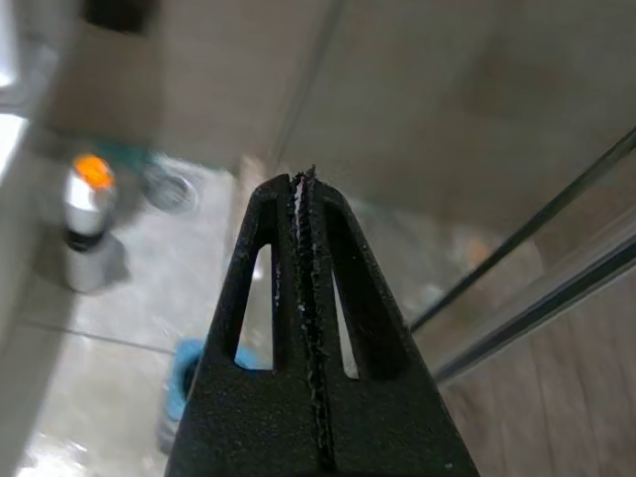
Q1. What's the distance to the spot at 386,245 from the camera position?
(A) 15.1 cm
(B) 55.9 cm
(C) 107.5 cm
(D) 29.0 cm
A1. C

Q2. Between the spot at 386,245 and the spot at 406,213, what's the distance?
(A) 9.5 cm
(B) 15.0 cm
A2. A

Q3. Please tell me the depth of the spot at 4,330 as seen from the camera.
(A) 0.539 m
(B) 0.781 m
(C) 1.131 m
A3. B

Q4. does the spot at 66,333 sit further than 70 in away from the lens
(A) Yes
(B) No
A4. B

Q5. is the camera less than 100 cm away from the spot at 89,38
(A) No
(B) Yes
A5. B

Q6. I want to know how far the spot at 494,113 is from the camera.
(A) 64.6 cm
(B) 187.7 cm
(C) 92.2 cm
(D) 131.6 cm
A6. C

